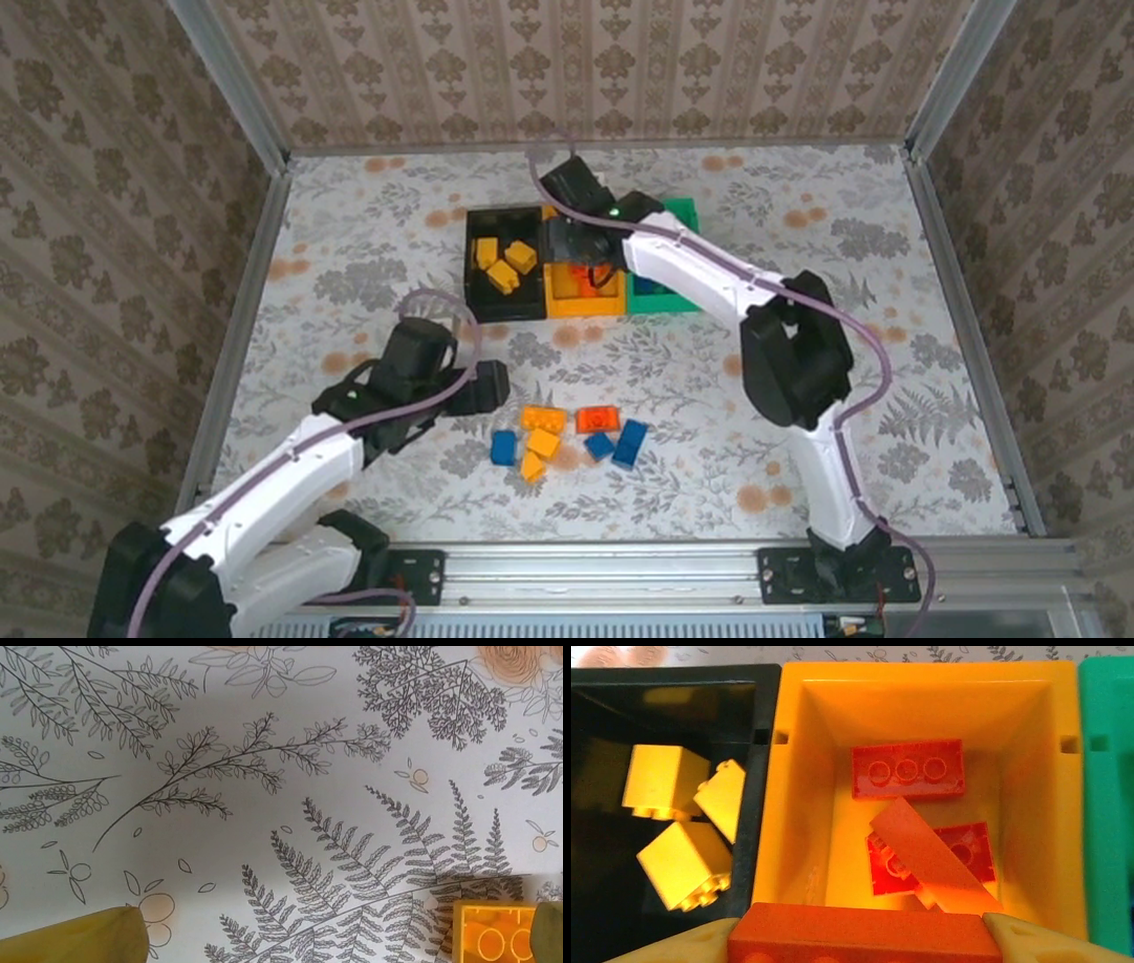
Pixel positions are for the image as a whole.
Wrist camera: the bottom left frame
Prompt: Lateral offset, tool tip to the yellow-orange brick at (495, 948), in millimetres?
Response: Right 67 mm

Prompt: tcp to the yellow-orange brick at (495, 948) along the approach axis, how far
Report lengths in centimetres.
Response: ~5.2 cm

